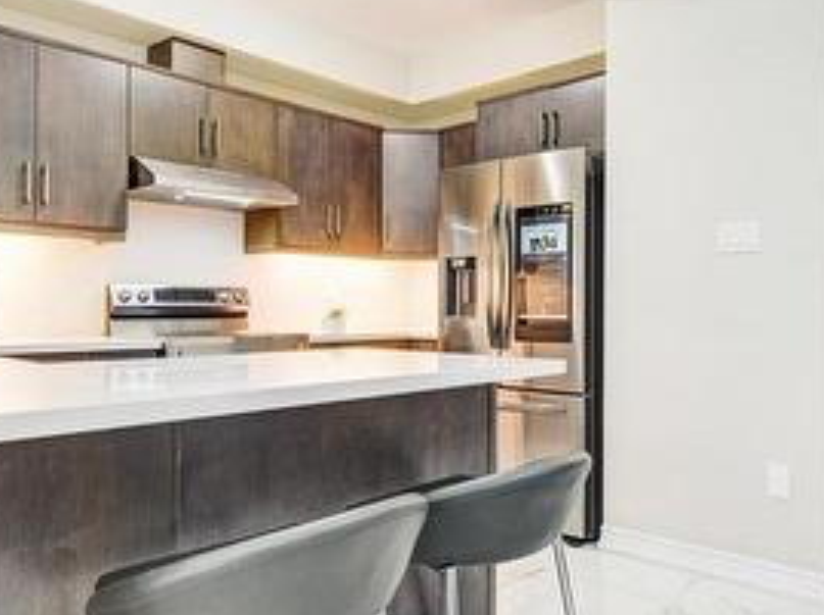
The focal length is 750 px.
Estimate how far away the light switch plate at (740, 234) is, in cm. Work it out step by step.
Edges: (714, 236), (762, 236)
True size ≈ 18.5 cm
Apparent size = 762 - 714 = 48 px
Depth = focal length · true size / apparent size = 750 · 18.5 / 48 = 289.1 cm
